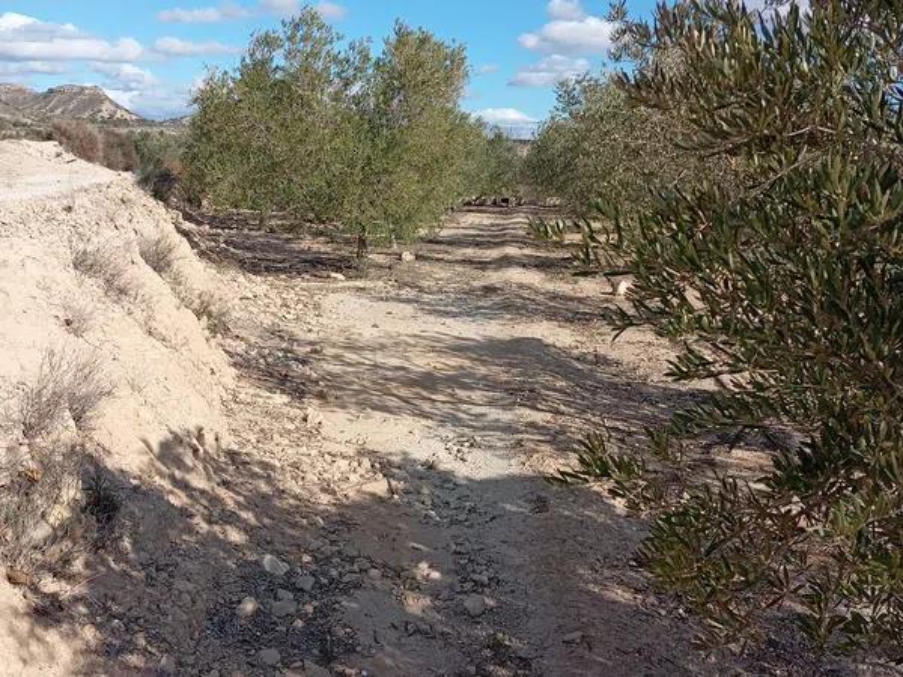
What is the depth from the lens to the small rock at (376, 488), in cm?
853.9
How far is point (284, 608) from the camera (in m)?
6.16
